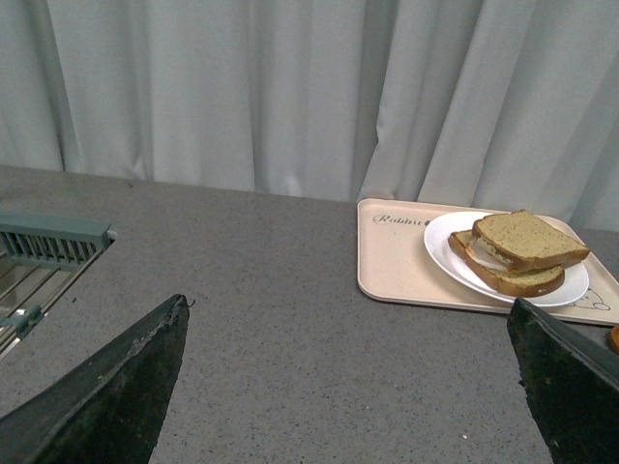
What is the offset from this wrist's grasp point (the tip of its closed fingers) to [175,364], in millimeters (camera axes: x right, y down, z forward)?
(-42, 12, -11)

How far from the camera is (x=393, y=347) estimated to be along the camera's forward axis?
441 mm

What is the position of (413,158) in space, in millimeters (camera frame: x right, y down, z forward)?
(181, -138, 669)

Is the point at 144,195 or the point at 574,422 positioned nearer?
the point at 574,422

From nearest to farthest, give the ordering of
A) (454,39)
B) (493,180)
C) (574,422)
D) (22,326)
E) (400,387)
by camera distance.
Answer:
(574,422) → (400,387) → (22,326) → (454,39) → (493,180)

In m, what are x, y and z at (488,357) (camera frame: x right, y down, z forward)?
(0.204, 0.136, 0.436)

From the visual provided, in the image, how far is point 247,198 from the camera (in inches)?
28.63

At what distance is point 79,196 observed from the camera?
0.696 meters

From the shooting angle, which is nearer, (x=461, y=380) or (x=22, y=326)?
(x=461, y=380)

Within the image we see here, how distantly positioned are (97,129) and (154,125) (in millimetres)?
112

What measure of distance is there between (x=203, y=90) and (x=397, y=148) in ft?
1.118

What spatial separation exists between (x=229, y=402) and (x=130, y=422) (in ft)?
1.068

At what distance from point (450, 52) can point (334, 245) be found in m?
0.338

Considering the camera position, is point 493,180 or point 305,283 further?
point 493,180

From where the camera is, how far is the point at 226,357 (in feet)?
1.369

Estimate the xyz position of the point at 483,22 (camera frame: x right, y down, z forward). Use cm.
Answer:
(23.8, -29.5, 52.4)

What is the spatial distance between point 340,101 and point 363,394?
0.443 meters

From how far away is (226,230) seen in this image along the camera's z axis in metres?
0.632

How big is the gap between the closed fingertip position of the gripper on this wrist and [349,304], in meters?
0.405

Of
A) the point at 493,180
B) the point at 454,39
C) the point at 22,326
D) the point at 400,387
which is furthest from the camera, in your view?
the point at 493,180

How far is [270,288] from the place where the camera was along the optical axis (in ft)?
1.698

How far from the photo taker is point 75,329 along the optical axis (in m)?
0.440

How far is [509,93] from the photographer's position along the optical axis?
1.962 feet

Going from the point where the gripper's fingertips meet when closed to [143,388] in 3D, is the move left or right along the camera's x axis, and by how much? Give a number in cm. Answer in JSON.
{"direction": "left", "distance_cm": 4.4}

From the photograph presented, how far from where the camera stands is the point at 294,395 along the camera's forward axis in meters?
0.382

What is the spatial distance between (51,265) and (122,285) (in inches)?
8.83

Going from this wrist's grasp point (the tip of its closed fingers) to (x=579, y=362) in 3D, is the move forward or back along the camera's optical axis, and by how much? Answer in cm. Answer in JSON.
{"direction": "back", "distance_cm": 2.7}
